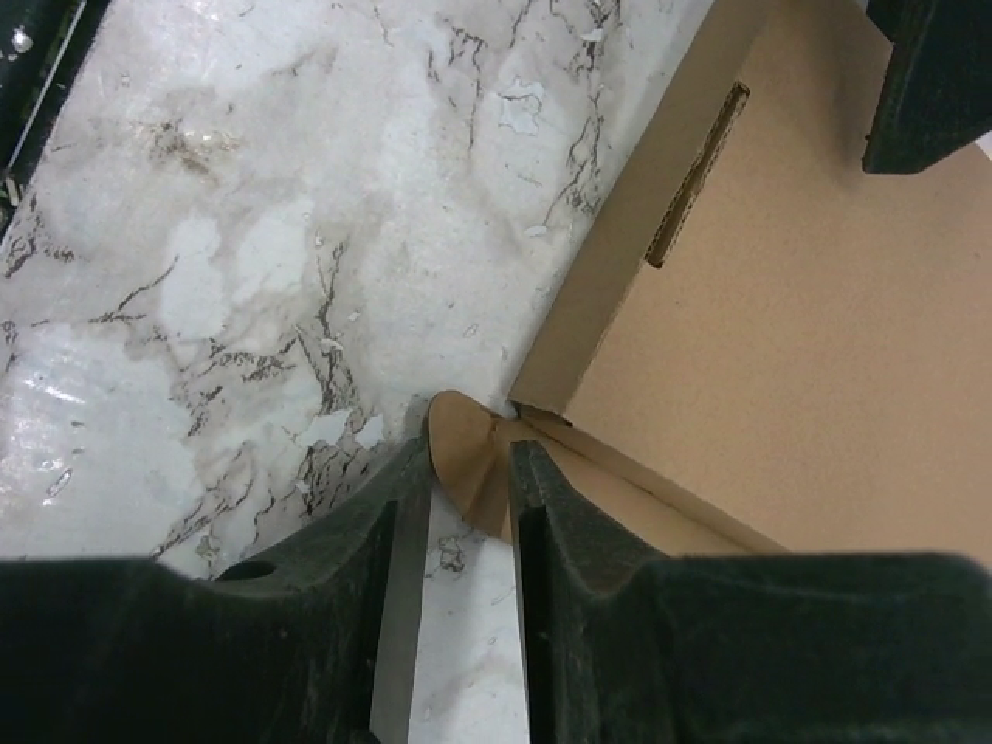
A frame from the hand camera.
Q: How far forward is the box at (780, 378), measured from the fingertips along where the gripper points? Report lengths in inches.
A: 0.5 in
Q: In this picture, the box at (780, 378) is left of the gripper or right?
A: right
